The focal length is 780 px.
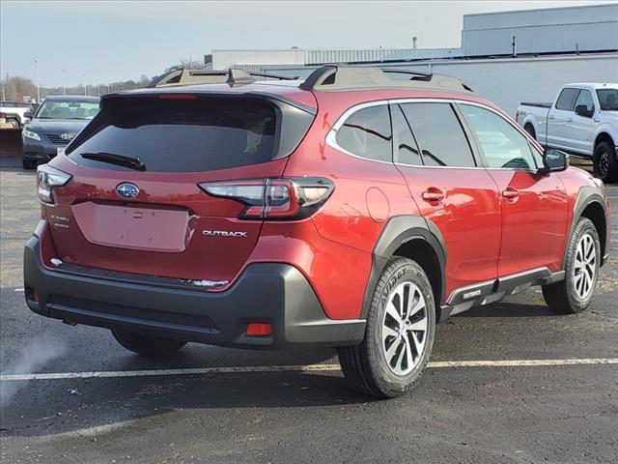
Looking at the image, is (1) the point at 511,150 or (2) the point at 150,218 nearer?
(2) the point at 150,218

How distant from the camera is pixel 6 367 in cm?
504

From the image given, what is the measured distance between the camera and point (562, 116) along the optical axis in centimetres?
1761

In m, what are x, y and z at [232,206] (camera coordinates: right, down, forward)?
(-0.36, -0.12, 3.64)

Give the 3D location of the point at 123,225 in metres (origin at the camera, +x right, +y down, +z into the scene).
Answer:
(-0.94, -0.03, 3.92)

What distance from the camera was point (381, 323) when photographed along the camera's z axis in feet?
13.4

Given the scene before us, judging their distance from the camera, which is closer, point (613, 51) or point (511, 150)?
point (511, 150)

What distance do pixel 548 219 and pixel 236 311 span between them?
9.33 ft

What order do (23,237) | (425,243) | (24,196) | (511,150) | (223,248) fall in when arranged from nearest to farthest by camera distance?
(223,248) → (425,243) → (511,150) → (23,237) → (24,196)

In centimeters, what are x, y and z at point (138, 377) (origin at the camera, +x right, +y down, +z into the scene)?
(-106, 90, 480)

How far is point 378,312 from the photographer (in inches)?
159

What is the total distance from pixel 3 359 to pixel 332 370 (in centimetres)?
224

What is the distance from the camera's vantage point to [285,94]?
3.93 m

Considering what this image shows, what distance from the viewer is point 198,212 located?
3.71 m

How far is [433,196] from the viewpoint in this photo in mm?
4430

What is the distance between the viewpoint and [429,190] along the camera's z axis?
442cm

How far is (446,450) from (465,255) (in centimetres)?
141

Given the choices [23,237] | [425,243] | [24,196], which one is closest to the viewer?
[425,243]

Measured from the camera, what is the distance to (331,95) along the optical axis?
13.5 feet

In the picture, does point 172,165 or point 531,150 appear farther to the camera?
point 531,150

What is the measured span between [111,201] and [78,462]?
1.28 metres

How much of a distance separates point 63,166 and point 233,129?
3.46ft

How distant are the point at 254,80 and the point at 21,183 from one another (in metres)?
13.8
